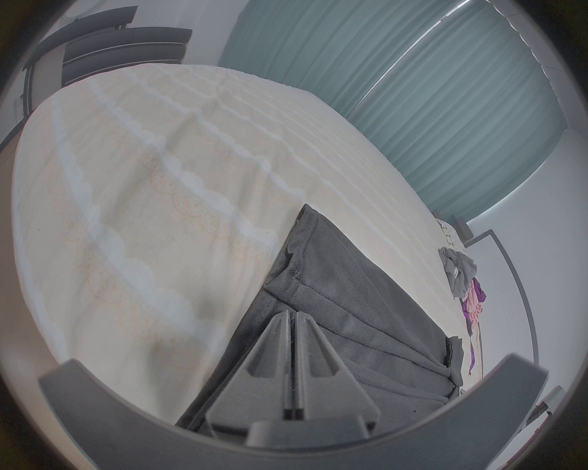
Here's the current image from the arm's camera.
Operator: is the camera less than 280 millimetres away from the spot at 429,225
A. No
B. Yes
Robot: A
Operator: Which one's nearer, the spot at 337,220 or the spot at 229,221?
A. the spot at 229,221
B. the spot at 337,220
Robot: A
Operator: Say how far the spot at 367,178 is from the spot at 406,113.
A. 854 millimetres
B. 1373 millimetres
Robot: B
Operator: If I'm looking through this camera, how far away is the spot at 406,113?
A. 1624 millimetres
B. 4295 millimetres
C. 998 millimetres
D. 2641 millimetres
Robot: C
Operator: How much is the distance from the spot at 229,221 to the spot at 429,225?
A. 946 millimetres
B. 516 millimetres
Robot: A
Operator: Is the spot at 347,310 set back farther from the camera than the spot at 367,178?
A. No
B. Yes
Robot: A
